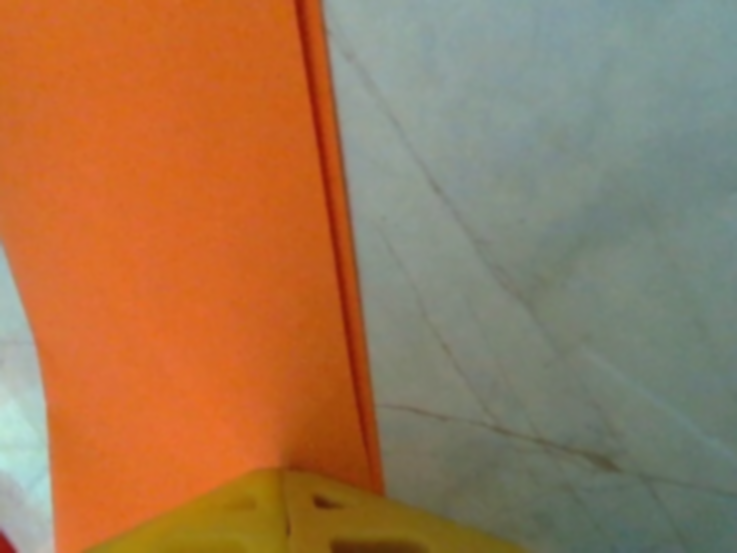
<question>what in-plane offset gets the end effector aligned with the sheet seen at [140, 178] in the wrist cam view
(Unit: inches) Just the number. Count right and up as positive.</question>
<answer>(-0.8, 1.9)</answer>
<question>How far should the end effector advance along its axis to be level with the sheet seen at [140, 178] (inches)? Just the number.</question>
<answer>0.3</answer>
